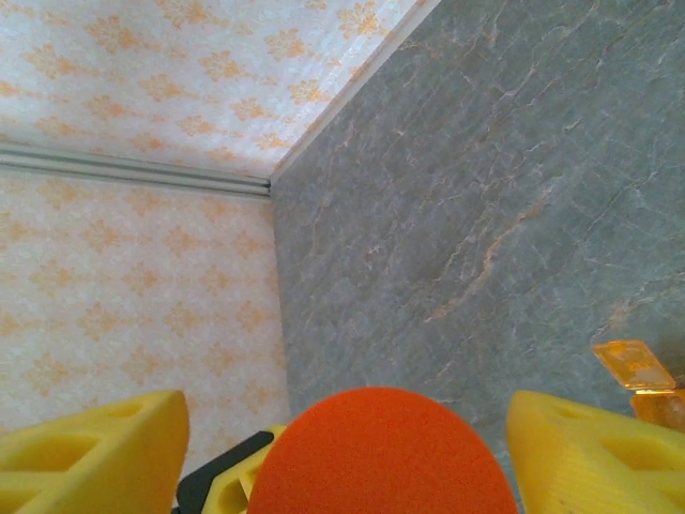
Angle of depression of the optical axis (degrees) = 32
